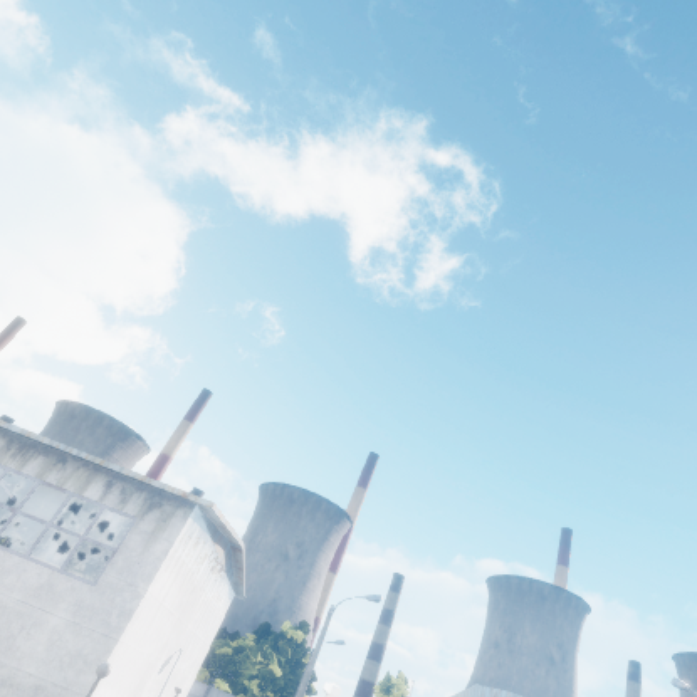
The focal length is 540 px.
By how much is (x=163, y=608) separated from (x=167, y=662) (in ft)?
16.2

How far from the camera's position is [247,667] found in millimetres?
48880

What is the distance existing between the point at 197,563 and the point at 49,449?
668cm

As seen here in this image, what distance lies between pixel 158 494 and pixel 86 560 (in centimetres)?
1769

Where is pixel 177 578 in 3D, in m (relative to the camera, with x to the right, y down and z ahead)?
(-5.58, 7.75, 19.35)

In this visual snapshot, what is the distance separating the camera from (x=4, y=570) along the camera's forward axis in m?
16.9

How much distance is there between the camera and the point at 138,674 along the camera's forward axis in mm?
19253

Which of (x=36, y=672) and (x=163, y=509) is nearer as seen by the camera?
(x=36, y=672)

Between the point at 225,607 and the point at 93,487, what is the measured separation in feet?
51.5

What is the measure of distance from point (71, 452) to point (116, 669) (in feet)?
21.4

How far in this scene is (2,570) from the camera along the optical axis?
16.9 meters

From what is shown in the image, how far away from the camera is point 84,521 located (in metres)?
30.3

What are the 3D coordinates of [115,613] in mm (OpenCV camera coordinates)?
(-6412, 7472, 16433)

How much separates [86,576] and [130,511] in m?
17.3

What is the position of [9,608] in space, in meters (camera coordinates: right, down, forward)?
(-9.16, 7.14, 16.37)

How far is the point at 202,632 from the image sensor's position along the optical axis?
2698cm

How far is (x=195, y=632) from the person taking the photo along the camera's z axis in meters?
25.5

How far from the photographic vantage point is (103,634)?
53.0 ft

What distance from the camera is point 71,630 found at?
16.2 metres
